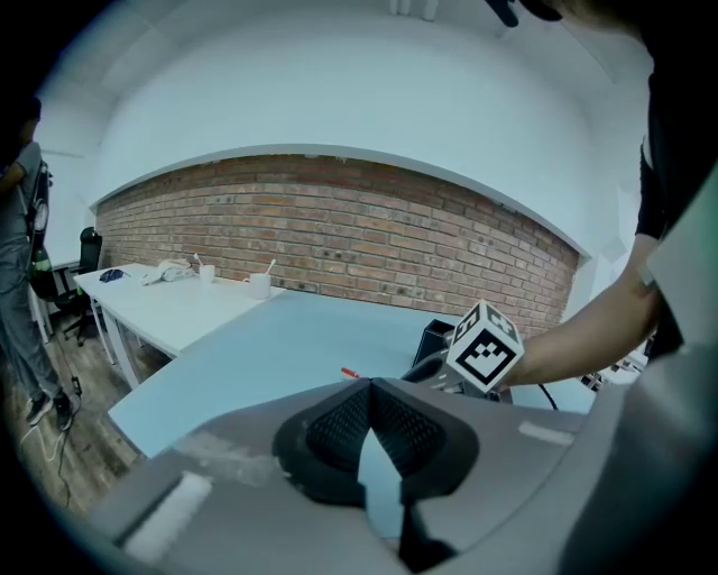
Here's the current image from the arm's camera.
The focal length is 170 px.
### distance camera the surface at [439, 273]
(Unit: cm)
79 cm.

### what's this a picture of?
it's a fisheye view from a gripper over a light blue table, with someone's arm and a black-and-white patterned cube on the right and a brick wall behind.

### For this image, is the surface at [337, 255] less than 200 cm away from the camera? (yes/no)
Yes.

### From where this photo was taken, how far away is the red brick wall seen at [336, 242] in cm?
75 cm.

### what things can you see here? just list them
tables, mugs, office chair, brick wall, people, patterned cube, gripper

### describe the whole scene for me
a gripper with dark, textured jaws points over a light blue tabletop in a room with a brick and white wall. on the right, someone's arm reaches in by a white cube with black square patterns, near a small black box. on the left there's a white table with mugs on it, a black office chair and another person standing on a wood-look floor.

